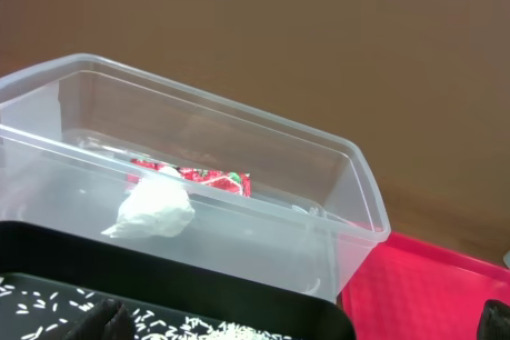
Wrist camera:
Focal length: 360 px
For the fingers to line up with the red tray at (420, 288), the hand should shift 13.0cm to the right.
The forward offset of the white tissue at (156, 211) from the gripper's fingertips along the tool axis is 15.3cm.
Compared with the fingertips, the white tissue at (156, 211) sits off to the side by 10.7cm to the left.
